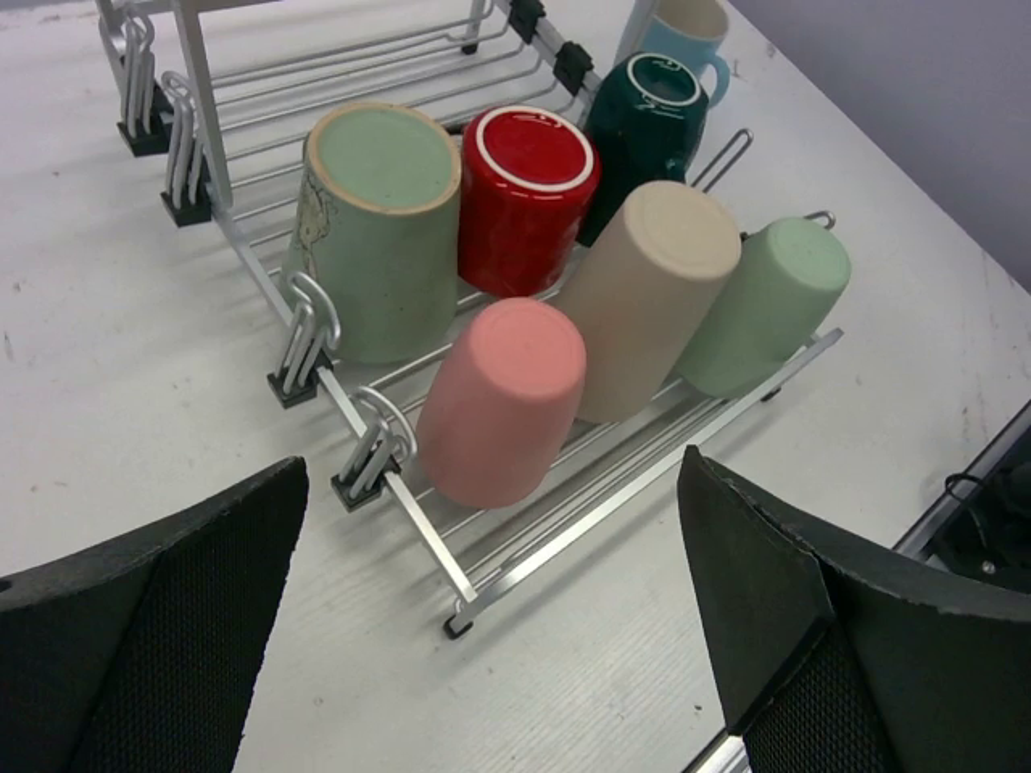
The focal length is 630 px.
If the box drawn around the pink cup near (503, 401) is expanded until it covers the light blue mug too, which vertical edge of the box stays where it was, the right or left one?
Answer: left
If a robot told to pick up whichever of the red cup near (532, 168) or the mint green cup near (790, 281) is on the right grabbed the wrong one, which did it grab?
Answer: the red cup
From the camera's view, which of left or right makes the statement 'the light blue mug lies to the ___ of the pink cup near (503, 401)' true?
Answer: right
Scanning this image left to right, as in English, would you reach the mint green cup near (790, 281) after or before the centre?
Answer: after
